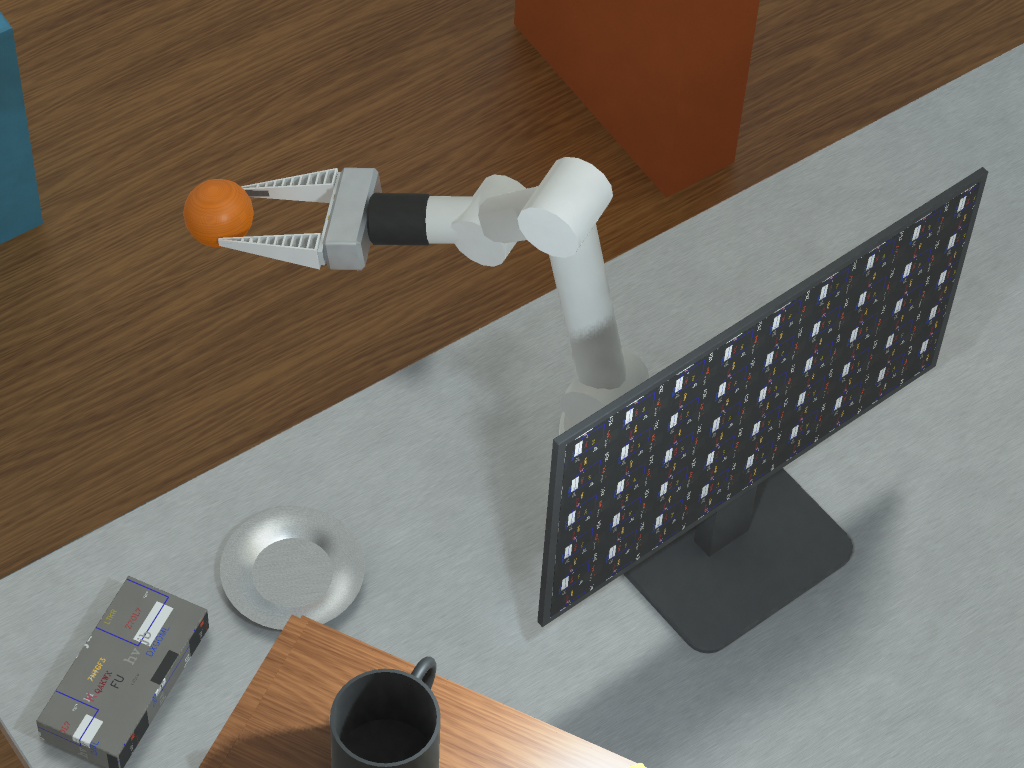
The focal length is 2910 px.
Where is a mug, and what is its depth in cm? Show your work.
Position in the image: (387, 720)
Edges: (331, 712), (439, 712)
Span in pixels = 439 - 331 = 108 px
True span ~ 8.6 cm
Distance = focal length * true span / span in pixels = 2910 * 8.6 / 108 = 231.7 cm
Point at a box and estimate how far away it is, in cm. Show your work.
Position in the image: (123, 674)
Edges: (74, 753), (171, 594)
Span in pixels = sqrt((171 - 74)**2 + (753 - 594)**2) = 186 px
True span ~ 19.3 cm
Distance = focal length * true span / span in pixels = 2910 * 19.3 / 186 = 302.0 cm
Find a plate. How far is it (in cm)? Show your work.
Position in the image: (292, 566)
Edges: (220, 577), (363, 556)
Span in pixels = sqrt((363 - 220)**2 + (577 - 556)**2) = 145 px
True span ~ 15.1 cm
Distance = focal length * true span / span in pixels = 2910 * 15.1 / 145 = 303.0 cm
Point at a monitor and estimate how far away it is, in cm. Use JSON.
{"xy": [732, 428], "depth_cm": 283.8}
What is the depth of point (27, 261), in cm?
425.0
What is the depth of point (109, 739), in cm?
288.5
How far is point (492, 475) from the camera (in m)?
3.12
